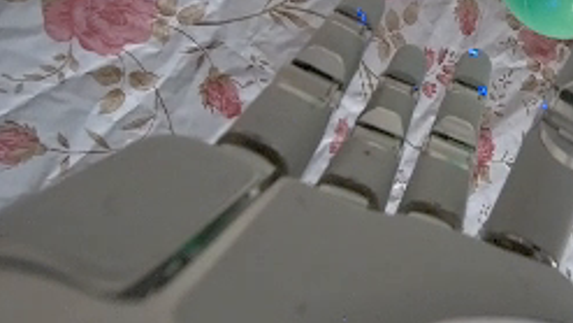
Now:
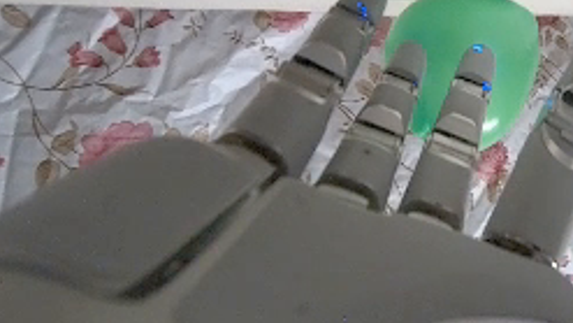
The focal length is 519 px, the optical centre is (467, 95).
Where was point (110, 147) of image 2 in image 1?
out of view
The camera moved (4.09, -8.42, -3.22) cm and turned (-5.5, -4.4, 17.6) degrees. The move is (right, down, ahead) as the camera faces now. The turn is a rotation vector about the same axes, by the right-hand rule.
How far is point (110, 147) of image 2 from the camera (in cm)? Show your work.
Match in image 1: out of view, so can't triangulate
Depth by eye: about 50.3 cm
